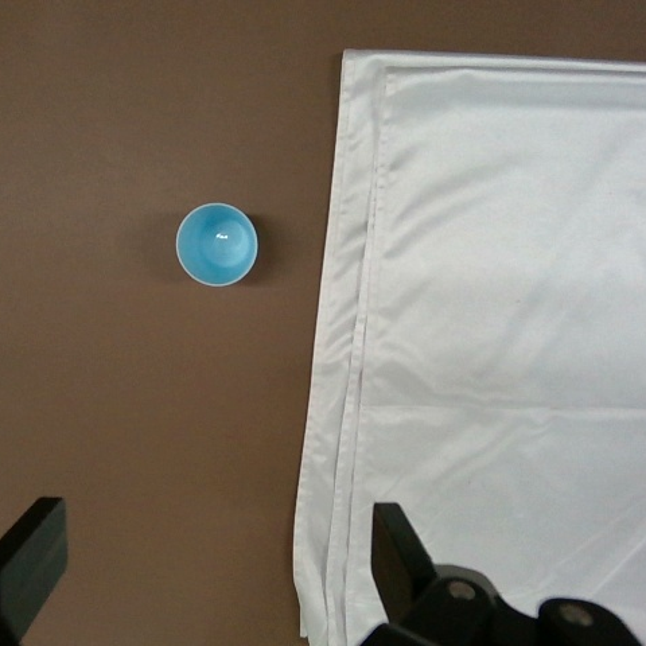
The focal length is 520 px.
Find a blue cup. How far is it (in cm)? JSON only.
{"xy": [218, 245], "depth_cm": 56.5}
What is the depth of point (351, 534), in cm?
61.3
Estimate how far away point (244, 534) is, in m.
0.625
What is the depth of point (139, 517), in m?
0.627
